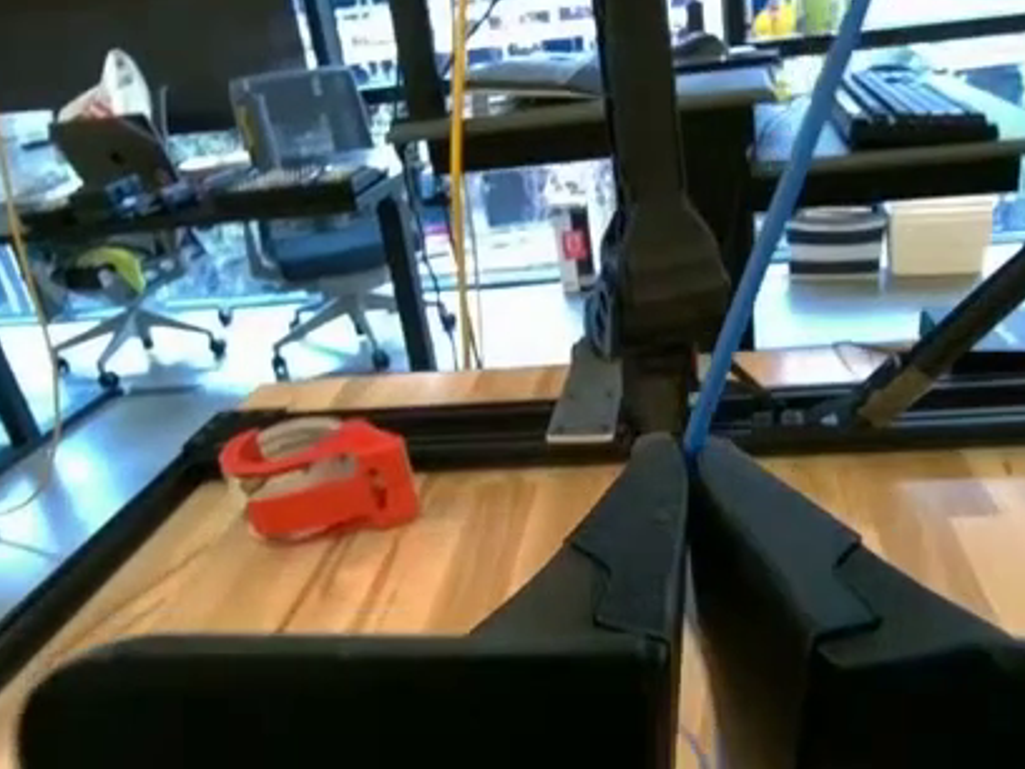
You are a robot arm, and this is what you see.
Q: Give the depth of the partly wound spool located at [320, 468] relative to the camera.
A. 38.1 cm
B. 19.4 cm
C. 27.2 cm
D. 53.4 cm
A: D
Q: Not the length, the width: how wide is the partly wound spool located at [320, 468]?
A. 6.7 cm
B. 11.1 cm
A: B
